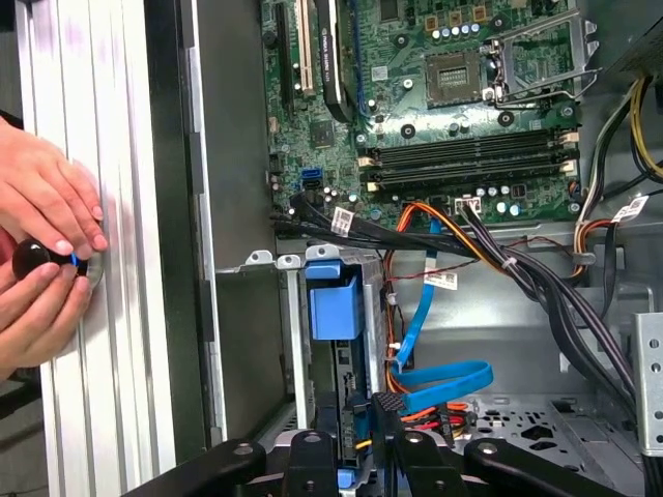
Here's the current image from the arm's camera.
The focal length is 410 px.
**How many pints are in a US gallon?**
8 pints

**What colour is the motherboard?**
Green

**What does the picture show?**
An open computer case with a circuit board and cables inside, a gripper at the bottom edge, and a person's hands holding a small dark object on the left.

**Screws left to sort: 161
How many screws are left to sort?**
There are 161 screws left to sort.

**how far apart the spot at (36, 259) and the surface at (46, 346)
Report lengths in meters. Leave out the unit.**
0.086

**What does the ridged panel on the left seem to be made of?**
It seems to be made of metal, likely aluminum.

